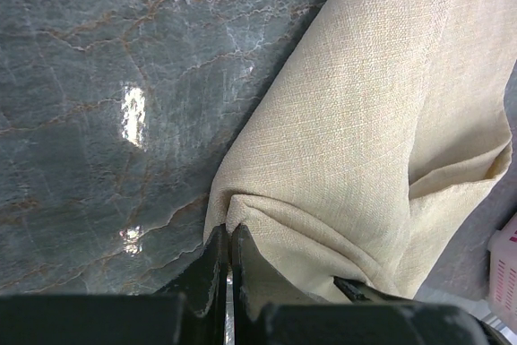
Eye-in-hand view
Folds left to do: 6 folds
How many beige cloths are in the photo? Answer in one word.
One
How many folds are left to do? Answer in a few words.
6 folds
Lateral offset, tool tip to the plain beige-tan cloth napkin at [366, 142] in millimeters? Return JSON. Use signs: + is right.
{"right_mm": 61}
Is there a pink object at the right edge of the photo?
Yes, part of a pink object is visible at the right edge.
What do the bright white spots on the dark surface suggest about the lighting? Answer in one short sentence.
Light from above is reflecting off the glossy surface.
